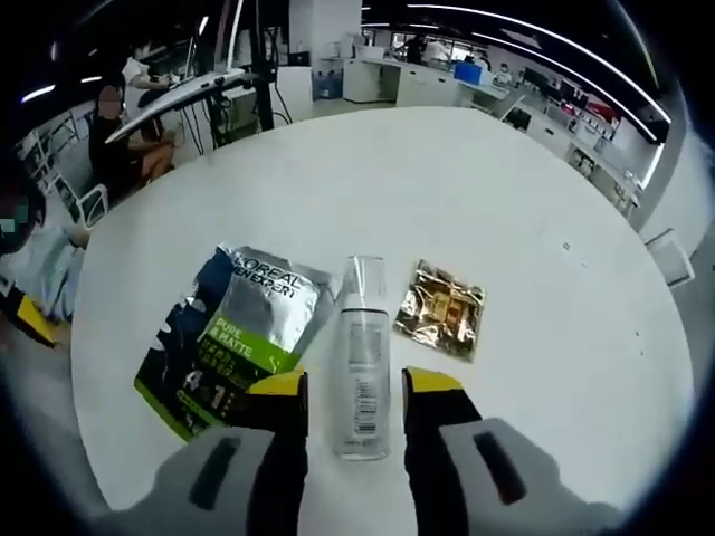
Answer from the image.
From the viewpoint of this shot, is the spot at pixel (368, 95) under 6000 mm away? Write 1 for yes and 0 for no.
1

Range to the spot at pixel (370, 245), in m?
~0.202 m

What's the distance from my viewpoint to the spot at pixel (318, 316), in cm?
~16.0 cm

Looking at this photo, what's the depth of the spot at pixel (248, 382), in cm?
~12.5 cm

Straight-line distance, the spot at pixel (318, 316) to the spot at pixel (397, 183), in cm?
~18.6 cm

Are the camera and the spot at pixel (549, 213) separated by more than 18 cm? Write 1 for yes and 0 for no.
1

